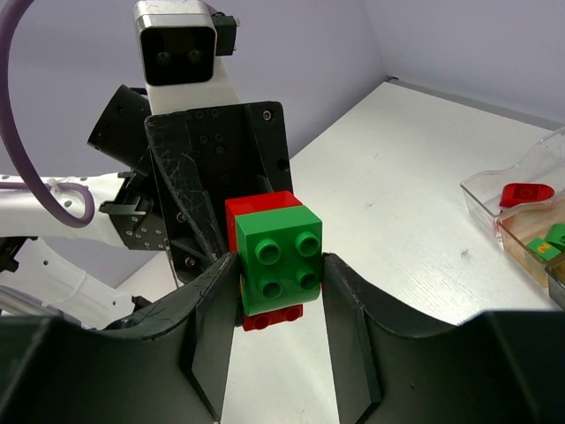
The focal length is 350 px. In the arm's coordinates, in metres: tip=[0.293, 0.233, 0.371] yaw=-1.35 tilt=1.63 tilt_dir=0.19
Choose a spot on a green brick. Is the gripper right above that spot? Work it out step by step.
Green brick: at (279, 240)
Where the gripper would land: (279, 259)
Offset right in the image ~ 0.008 m
Offset up in the image ~ -0.005 m, ignoring height (the point only appears above the landing spot because of the viewpoint)
Image right, in the arm's axes = (cos(yaw), sin(yaw)) = (cos(-1.35), sin(-1.35)) = (0.219, -0.976)
Image up, in the arm's axes = (-sin(yaw), cos(yaw)) = (0.976, 0.219)
Move = offset right * image right + offset up * image up = 0.008 * (0.219, -0.976) + (-0.005) * (0.976, 0.219) = (-0.003, -0.009) m
New position = tip + move = (0.293, 0.233) + (-0.003, -0.009) = (0.290, 0.224) m
Length of the move = sqrt((-0.003)**2 + (-0.009)**2) = 0.009 m
Lined up (within 0.02 m)? 0.009 < 0.02, so yes
